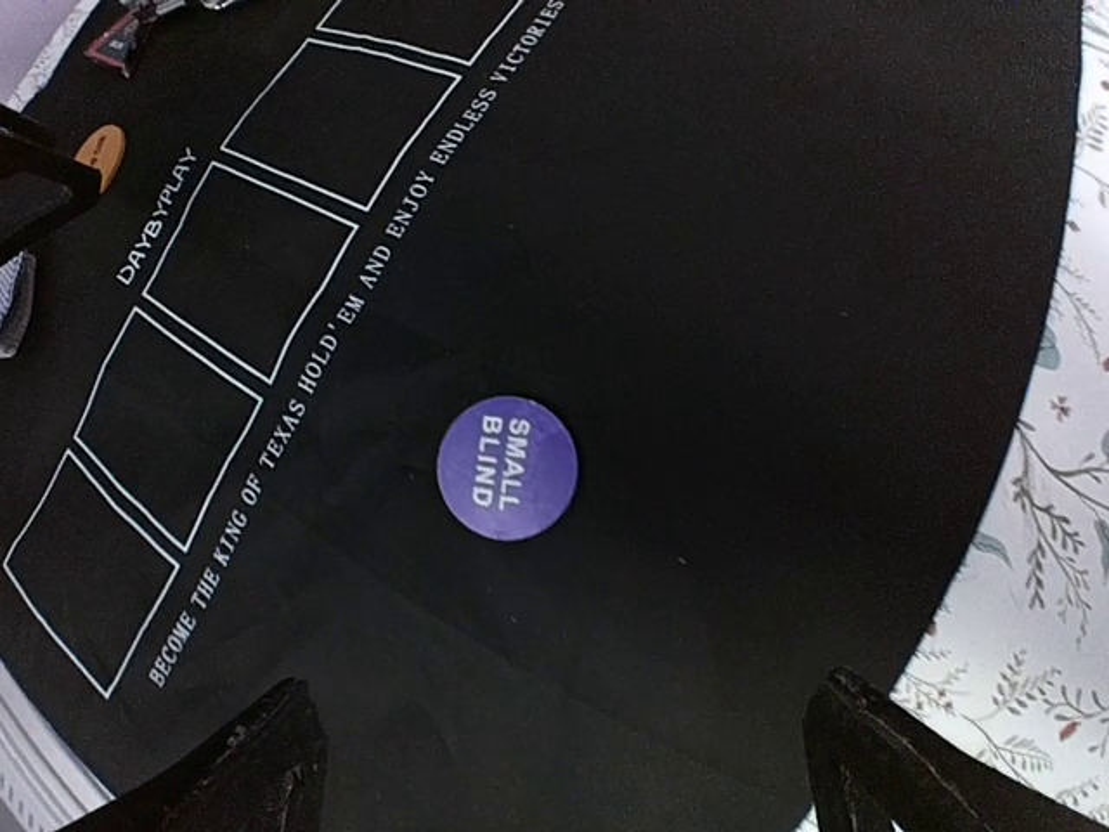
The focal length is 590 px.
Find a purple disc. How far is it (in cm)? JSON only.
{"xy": [506, 451], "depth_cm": 19.2}
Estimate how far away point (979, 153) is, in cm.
18.6
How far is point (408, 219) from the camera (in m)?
0.210
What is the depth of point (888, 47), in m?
0.196
